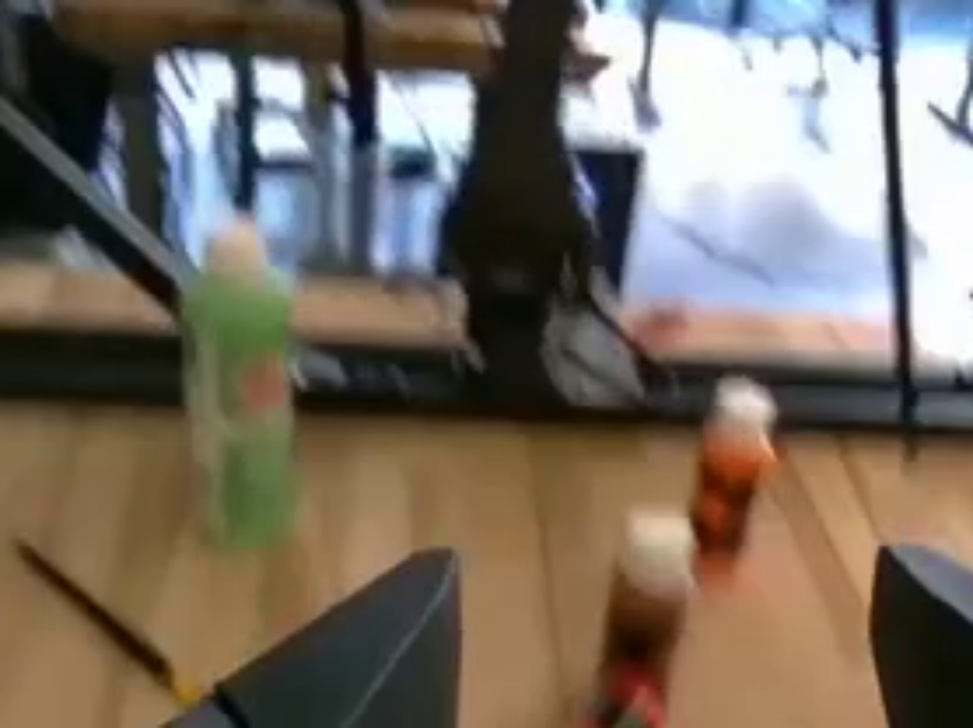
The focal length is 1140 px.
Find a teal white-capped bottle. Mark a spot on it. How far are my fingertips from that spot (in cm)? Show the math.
Where the fingertips would meet: pixel (695, 602), depth ≈ 10.9 cm
Teal white-capped bottle: pixel (236, 302), depth ≈ 50.9 cm
Forward = object depth - fingertip depth = 50.9 - 10.9 = 40.0 cm
Right of the fingertips ≈ -16.6 cm
Down from the fingertips ≈ -6.6 cm
Straight-line distance = sqrt(forward^2 + right^2 + down^2) = sqrt(40.0^2 + (-16.6)^2 + (-6.6)^2) = 43.8 cm
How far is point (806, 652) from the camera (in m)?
0.556
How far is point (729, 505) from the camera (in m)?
0.575
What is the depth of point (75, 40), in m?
1.499
